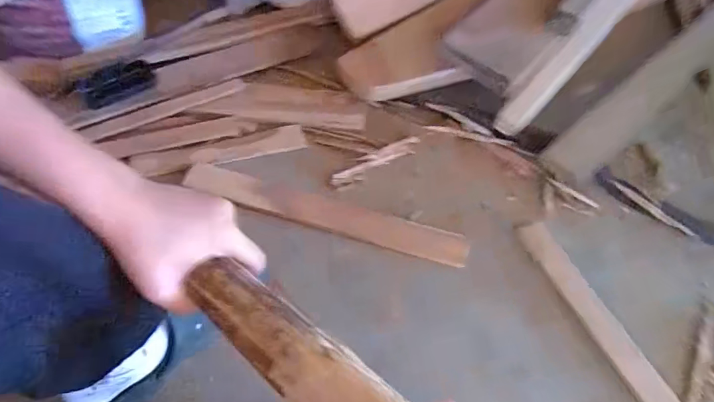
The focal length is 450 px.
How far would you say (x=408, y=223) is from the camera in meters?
0.632

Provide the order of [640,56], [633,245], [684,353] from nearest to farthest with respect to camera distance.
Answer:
[684,353] < [633,245] < [640,56]

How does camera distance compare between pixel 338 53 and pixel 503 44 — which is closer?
pixel 503 44

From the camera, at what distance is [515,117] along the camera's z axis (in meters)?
0.669

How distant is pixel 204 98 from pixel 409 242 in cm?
40.1

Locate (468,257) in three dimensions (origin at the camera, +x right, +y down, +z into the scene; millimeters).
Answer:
(153, 77, 612)

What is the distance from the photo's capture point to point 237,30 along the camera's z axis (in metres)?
0.779

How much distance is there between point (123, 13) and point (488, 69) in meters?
0.604

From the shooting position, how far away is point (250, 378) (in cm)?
52.6

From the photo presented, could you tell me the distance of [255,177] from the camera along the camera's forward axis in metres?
0.657

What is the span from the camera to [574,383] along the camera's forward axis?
0.535 meters

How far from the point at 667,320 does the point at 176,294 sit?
0.585m

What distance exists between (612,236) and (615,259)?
0.107 feet

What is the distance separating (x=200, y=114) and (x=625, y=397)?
0.696 metres

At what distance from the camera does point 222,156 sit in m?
0.680

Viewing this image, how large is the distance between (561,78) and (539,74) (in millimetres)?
48

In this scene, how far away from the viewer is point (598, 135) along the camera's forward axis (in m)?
0.647

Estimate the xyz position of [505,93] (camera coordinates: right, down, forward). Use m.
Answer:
(0.221, -0.160, 0.663)

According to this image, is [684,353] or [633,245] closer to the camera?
[684,353]

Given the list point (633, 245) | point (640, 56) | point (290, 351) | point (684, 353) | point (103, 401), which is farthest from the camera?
point (640, 56)

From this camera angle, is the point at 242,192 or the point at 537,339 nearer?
the point at 537,339

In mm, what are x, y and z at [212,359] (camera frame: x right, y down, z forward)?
(-173, 189, 531)

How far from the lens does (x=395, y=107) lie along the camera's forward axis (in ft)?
2.340
